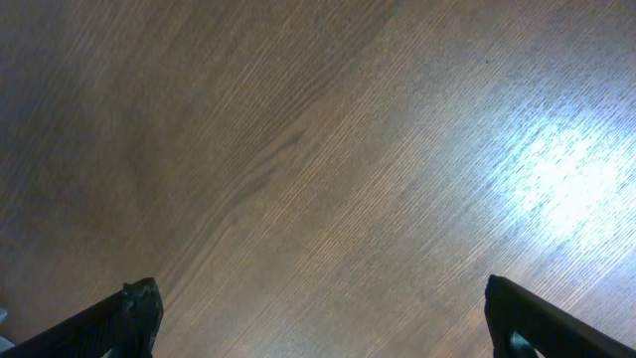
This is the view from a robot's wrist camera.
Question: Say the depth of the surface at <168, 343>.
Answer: Estimated at 12.4in.

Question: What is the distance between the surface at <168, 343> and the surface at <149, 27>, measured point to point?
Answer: Approximately 11.5in.

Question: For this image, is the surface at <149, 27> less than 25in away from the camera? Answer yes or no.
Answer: yes

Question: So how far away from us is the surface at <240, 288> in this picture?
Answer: 11.8in from the camera.

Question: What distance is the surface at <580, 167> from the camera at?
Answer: About 10.5in.

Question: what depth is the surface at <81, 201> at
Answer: That's 11.6in.

